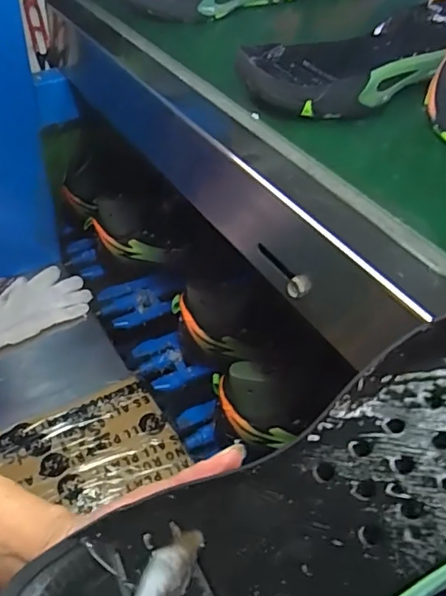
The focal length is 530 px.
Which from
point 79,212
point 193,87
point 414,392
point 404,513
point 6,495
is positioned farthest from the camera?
point 79,212

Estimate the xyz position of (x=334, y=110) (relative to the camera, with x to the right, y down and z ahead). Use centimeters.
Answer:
(9.0, -15.9, 48.9)

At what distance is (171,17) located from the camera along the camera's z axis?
0.636 metres

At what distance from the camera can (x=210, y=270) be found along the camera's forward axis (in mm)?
871

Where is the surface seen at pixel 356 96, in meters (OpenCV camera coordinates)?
(0.108, -0.170, 0.489)

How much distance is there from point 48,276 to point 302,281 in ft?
1.771

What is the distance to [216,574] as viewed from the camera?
0.238m

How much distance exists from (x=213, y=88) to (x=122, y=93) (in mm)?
108

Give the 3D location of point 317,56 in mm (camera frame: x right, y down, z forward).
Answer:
(83, -227, 538)

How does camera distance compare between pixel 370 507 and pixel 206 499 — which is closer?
pixel 370 507

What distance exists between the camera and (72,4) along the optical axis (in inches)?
27.15

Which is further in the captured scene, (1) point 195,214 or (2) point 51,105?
(1) point 195,214

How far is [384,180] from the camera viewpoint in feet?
1.415

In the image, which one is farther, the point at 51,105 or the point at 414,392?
the point at 51,105

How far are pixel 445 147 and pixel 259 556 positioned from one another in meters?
0.368

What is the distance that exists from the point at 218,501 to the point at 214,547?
0.021 metres

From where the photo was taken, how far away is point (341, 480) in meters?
0.238

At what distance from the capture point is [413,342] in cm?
24.9

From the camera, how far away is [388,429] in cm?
24.5

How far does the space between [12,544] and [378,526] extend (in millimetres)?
193

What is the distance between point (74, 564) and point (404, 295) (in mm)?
239

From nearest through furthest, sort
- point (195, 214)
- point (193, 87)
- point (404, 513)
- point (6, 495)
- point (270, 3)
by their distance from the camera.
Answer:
point (404, 513)
point (6, 495)
point (193, 87)
point (270, 3)
point (195, 214)

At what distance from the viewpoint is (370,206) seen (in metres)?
0.404
